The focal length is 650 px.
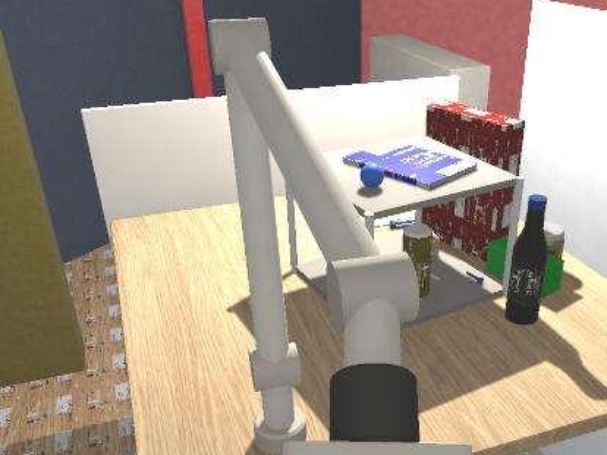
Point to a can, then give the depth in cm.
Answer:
(420, 253), 114.4 cm

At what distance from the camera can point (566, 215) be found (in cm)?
168.7

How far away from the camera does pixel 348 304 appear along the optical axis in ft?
1.54

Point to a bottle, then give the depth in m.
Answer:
[528, 266], 1.068 m

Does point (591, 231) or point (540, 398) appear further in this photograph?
point (591, 231)

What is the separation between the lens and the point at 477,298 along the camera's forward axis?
1.18 metres

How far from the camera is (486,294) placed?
1194 mm

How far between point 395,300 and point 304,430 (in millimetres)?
460

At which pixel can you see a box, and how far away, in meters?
(490, 146), 1.251 meters

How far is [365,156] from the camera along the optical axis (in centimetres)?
121.6

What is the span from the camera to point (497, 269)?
127.0 centimetres

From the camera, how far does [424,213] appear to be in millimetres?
1460

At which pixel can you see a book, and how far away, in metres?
[412, 163], 1.170 metres

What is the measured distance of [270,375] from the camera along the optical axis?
814mm

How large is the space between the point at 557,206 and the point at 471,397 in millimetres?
942

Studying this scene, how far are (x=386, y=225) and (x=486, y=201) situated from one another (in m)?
0.27

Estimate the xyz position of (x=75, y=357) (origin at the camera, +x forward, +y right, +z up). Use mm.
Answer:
(2559, -877, -505)

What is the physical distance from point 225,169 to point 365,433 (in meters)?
1.30

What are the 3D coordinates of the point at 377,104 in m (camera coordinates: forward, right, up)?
(1.706, 0.194, 0.316)
